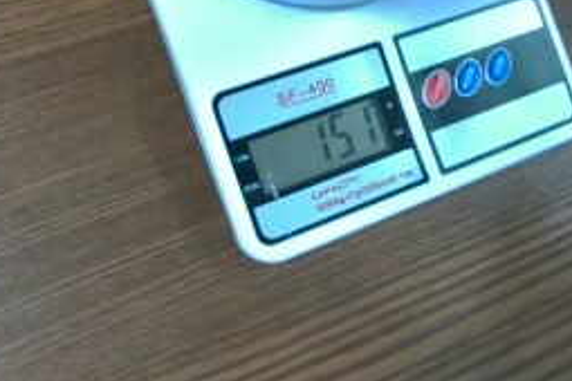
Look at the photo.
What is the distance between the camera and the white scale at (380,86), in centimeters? Roughly 27.1 centimeters.
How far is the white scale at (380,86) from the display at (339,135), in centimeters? ~2.5 centimeters
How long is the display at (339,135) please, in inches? 1.9 inches, roughly.
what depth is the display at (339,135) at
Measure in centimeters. That's 26.3 centimeters.
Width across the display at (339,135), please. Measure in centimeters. 2.0 centimeters or so.
